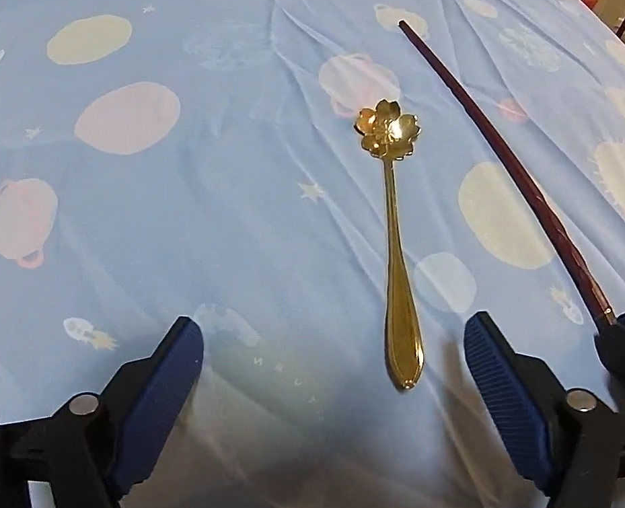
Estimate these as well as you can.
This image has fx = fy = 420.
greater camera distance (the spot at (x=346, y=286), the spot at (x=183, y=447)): the spot at (x=346, y=286)
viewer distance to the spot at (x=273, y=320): 12.8 cm
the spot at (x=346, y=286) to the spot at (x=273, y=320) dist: 2.7 cm
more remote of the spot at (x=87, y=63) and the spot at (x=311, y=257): the spot at (x=87, y=63)
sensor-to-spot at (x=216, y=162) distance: 15.5 cm
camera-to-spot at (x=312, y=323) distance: 12.9 cm
